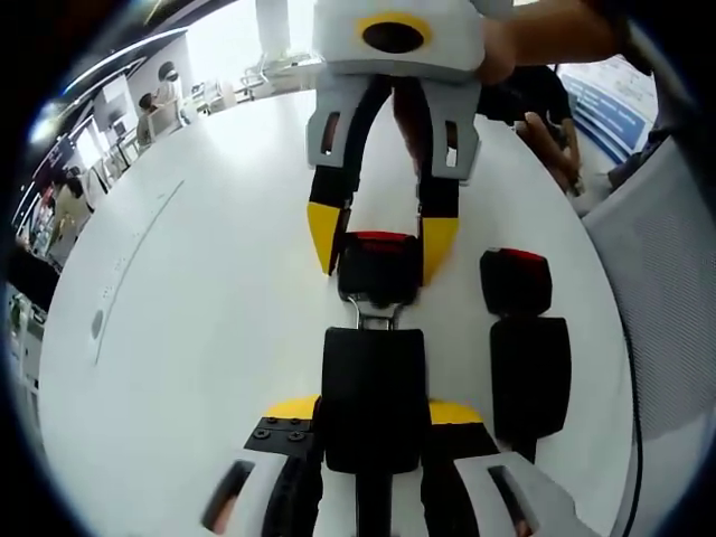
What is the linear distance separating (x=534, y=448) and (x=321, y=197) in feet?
0.660

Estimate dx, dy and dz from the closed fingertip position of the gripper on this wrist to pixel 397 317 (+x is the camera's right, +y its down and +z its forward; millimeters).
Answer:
(15, -38, 36)

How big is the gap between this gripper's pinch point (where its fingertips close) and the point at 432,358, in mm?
45

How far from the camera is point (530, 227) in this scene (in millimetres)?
198

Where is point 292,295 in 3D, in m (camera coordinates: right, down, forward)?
(-0.053, 0.007, 0.159)

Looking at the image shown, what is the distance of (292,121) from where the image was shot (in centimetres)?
32.3

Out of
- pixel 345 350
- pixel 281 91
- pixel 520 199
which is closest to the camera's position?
pixel 345 350

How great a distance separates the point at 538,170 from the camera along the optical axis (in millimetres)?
263

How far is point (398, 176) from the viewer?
227 millimetres

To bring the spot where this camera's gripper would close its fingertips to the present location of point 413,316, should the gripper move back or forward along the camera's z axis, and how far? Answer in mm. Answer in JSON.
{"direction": "forward", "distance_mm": 37}

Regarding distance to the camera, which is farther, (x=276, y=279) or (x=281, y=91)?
(x=281, y=91)

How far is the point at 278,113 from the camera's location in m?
0.358

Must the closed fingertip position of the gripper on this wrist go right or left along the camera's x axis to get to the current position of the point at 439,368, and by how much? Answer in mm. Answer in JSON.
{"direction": "right", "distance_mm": 40}

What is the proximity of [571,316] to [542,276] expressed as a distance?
0.068 metres

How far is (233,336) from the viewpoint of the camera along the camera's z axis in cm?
14.3

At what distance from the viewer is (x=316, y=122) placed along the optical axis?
0.381 feet

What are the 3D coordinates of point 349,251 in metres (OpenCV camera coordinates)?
(-0.012, -0.022, 0.149)

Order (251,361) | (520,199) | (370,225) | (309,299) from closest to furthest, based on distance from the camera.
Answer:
(251,361) < (309,299) < (370,225) < (520,199)

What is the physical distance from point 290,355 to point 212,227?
0.522 ft

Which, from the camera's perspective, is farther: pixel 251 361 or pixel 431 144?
pixel 251 361

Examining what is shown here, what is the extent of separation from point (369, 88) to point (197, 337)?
0.204 meters

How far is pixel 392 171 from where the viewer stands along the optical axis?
0.759 ft

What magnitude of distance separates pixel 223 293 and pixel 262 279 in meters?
0.036

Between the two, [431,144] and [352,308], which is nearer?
[431,144]

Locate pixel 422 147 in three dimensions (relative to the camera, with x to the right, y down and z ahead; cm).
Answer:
(3.3, -8.7, 12.7)

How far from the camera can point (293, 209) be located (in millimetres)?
202

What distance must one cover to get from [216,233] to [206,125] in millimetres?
494
